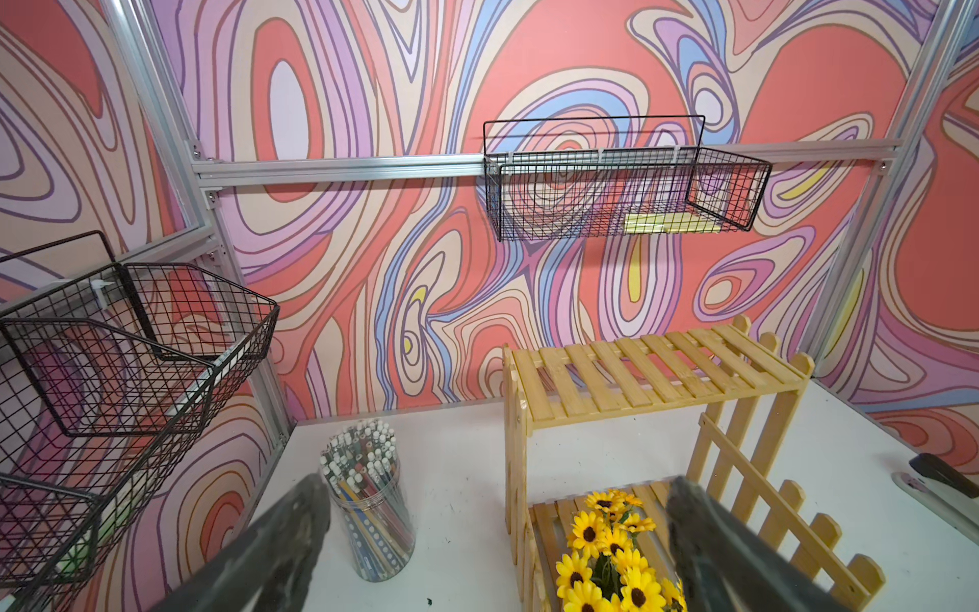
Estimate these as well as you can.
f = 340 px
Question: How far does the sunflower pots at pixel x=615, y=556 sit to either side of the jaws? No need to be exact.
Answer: 11cm to the right.

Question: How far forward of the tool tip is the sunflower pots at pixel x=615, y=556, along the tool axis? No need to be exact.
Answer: 11cm.

